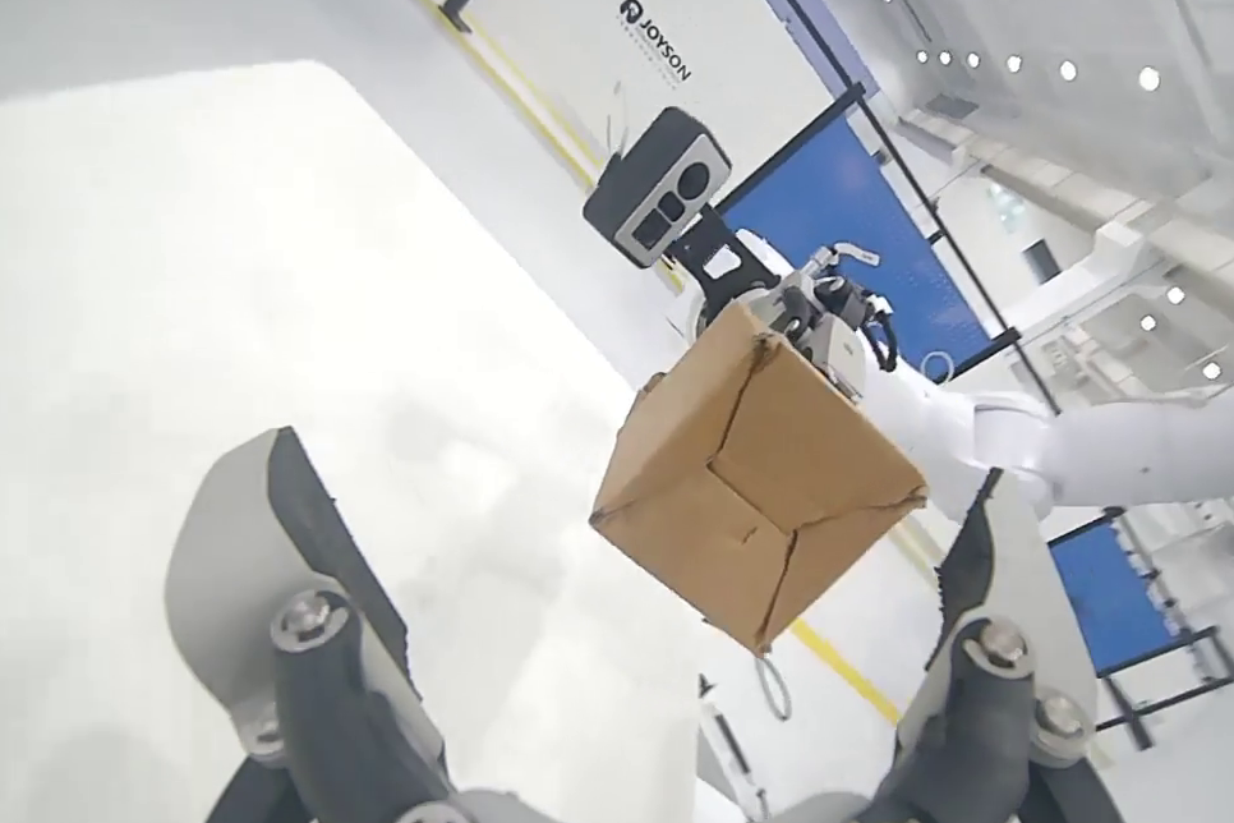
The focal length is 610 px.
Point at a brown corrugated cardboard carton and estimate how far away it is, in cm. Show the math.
Position in the image: (745, 487)
Endpoints: (655, 576), (837, 391)
Span in pixels = √((837 − 655)² + (576 − 391)²) = 260 px
Actual span ≈ 8.5 cm
Distance = focal length × actual span ÷ span in pixels = 610 × 8.5 ÷ 260 = 19.9 cm
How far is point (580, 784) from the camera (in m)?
0.37
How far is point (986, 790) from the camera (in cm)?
6.3
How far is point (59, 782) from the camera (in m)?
0.19
